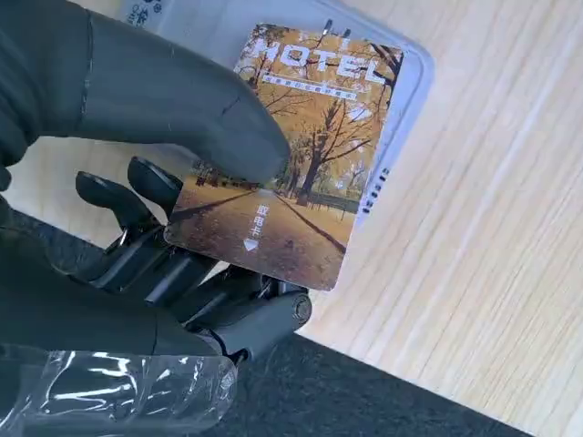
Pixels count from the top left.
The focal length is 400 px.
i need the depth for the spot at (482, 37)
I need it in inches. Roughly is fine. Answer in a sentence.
In camera coordinates, the spot at (482, 37) has a depth of 7 inches.
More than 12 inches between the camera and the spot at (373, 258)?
No.
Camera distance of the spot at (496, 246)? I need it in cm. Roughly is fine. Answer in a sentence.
From the lens, the spot at (496, 246) is about 20 centimeters away.
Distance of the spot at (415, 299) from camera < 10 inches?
Yes.
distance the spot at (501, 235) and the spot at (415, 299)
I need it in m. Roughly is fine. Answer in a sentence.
The real-world distance between the spot at (501, 235) and the spot at (415, 299) is approximately 0.05 meters.
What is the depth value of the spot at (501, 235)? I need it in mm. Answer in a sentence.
Along the camera's viewing axis, the spot at (501, 235) is 197 millimeters out.
